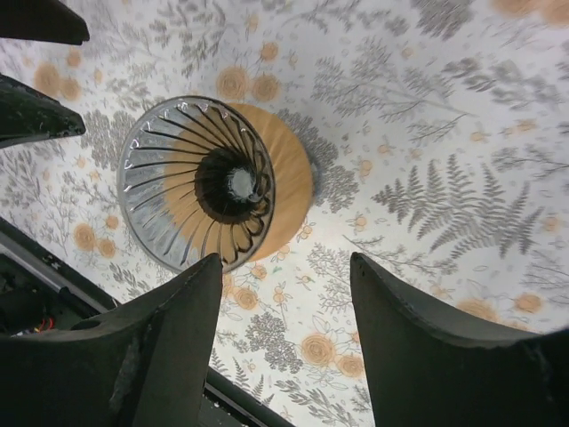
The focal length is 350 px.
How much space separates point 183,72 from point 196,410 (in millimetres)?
397

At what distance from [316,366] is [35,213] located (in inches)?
18.14

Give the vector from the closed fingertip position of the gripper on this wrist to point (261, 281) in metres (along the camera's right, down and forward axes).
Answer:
(-0.030, 0.059, 0.274)

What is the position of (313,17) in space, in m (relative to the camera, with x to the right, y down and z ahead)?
(0.027, -0.210, 0.364)

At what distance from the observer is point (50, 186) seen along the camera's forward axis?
19.63 inches

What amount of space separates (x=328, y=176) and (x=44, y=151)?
0.410 m

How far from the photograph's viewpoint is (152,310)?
0.085 meters

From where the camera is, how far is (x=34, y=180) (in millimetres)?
505

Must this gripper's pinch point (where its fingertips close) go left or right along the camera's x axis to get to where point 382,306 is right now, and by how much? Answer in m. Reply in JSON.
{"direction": "right", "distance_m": 0.028}

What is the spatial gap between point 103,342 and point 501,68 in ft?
1.267

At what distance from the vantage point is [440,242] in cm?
35.9

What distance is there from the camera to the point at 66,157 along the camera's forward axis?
48.3cm

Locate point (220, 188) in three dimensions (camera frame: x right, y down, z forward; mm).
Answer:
(-52, -23, 272)

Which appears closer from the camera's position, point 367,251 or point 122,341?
point 122,341

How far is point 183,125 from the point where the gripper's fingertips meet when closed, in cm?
12.2

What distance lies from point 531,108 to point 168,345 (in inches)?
14.64

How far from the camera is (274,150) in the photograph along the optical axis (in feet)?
0.810

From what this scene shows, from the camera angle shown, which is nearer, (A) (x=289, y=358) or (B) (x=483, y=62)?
(B) (x=483, y=62)

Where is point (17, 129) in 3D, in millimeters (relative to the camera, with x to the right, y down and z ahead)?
(-120, -39, 152)

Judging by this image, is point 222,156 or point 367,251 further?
point 367,251

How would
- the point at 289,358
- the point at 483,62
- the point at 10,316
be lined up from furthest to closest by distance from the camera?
the point at 10,316 → the point at 289,358 → the point at 483,62

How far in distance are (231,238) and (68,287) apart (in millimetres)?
404

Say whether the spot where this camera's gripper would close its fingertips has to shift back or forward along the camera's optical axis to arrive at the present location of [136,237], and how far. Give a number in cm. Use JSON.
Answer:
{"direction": "forward", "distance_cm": 7.7}

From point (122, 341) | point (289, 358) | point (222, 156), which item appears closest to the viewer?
point (122, 341)

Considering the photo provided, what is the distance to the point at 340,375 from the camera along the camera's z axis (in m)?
0.411

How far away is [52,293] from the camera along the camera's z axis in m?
0.516

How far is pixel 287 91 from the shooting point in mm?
382
